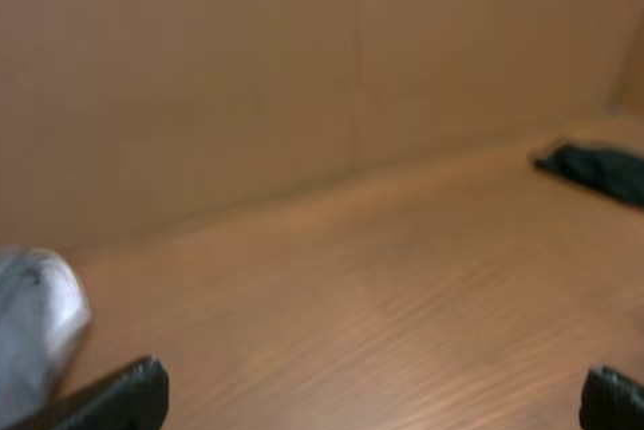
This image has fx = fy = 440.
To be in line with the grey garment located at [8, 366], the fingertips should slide 11.5 in left.
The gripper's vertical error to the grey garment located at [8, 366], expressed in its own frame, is 6.9 in down.
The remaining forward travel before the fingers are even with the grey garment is 7.4 in.
